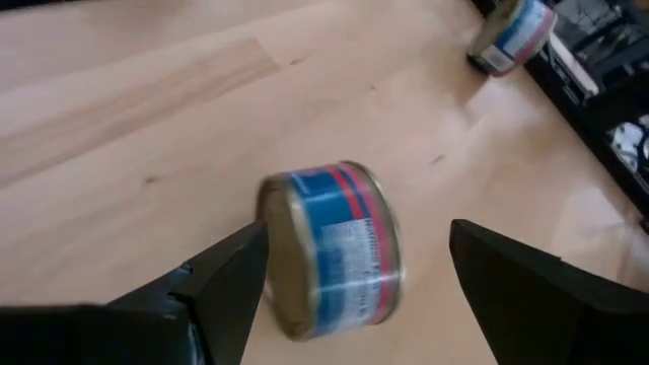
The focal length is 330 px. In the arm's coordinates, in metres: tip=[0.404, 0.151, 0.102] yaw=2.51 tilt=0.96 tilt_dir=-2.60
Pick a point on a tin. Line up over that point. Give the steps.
Tin: at (330, 248)
Going straight down, the gripper lands at: (321, 256)
Error right in the image ~ 0.003 m
Error up in the image ~ 0.002 m
Image right, in the arm's axes = (cos(yaw), sin(yaw)) = (cos(2.51), sin(2.51)) = (-0.807, 0.590)
Image up, in the arm's axes = (-sin(yaw), cos(yaw)) = (-0.590, -0.807)
Move = error right * image right + error up * image up = 0.003 * (-0.807, 0.590) + 0.002 * (-0.590, -0.807) = (-0.004, 0.000) m
Target = tip + move = (0.404, 0.151) + (-0.004, 0.000) = (0.400, 0.151) m
Distance to move = sqrt((-0.004)**2 + 0.000**2) = 0.004 m
Already lined up (within 0.02 m)? 0.004 < 0.02, so yes
